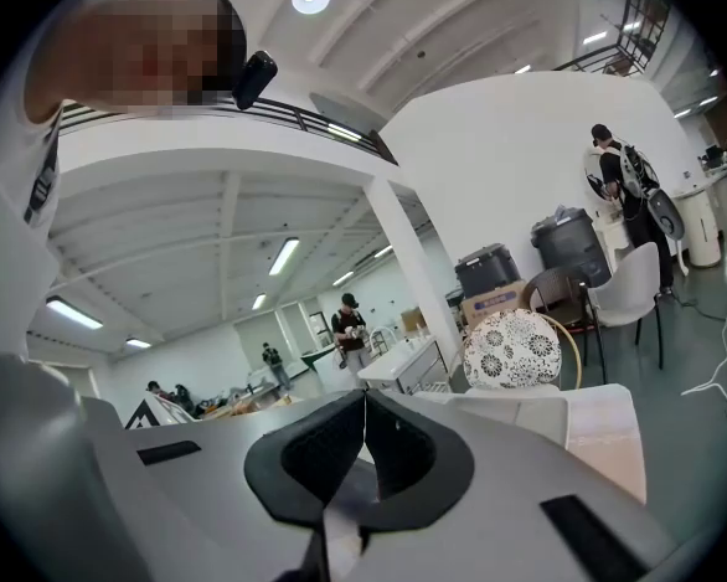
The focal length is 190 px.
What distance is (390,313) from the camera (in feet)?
17.49

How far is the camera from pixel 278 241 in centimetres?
283.9

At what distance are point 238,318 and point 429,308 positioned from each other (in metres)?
5.10

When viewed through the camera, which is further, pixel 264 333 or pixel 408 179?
pixel 264 333

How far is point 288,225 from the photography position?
2.58 metres

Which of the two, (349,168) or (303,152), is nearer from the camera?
(303,152)

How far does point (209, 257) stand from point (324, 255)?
2.35 m

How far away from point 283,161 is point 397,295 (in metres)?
4.47

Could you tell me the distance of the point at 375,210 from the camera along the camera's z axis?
2.10 meters

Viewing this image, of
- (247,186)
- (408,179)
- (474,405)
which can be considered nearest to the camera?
(474,405)

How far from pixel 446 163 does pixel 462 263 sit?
60.43 inches

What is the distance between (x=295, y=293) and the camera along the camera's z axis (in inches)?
199.32

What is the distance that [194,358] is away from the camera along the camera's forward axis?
380.4 cm

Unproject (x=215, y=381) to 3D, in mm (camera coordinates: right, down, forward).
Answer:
(-3994, 2393, 3936)

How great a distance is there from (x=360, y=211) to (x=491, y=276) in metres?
2.09

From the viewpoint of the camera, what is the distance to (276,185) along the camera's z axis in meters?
1.79

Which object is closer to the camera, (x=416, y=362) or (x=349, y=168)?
(x=416, y=362)

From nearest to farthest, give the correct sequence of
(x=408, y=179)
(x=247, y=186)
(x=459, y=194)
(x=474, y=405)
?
(x=474, y=405) → (x=247, y=186) → (x=459, y=194) → (x=408, y=179)

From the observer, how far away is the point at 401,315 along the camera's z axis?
540.0 centimetres

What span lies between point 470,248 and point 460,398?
228.8cm

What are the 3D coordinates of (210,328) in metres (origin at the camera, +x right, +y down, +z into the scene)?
(-4.238, 0.987, 4.276)

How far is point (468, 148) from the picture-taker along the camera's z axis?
1919 millimetres

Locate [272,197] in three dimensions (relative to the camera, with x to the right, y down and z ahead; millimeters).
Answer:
(-1044, -1081, 1928)
